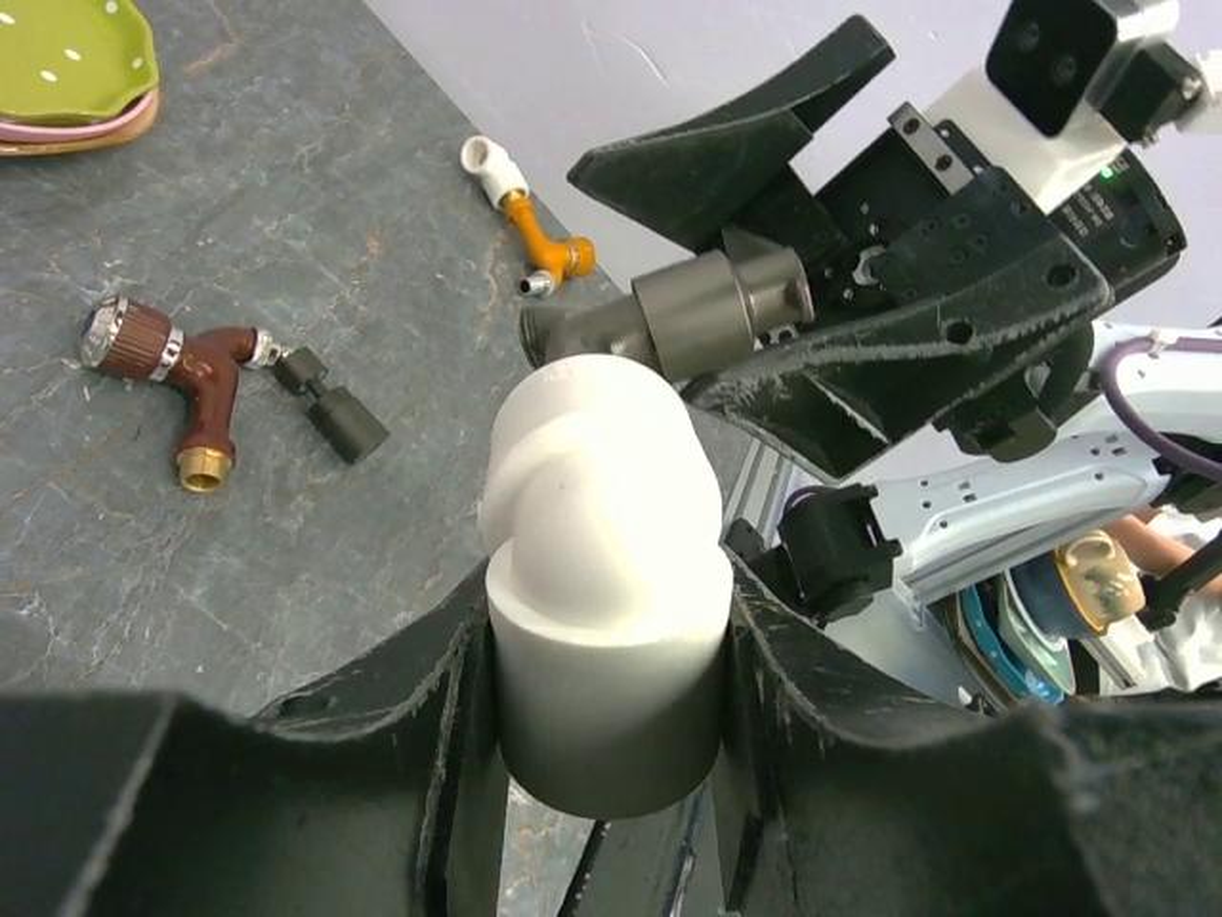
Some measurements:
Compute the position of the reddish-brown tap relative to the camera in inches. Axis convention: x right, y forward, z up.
(-9.2, 14.0, 2.2)
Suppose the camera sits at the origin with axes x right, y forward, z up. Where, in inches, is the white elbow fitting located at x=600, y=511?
(-0.1, 3.8, -0.3)
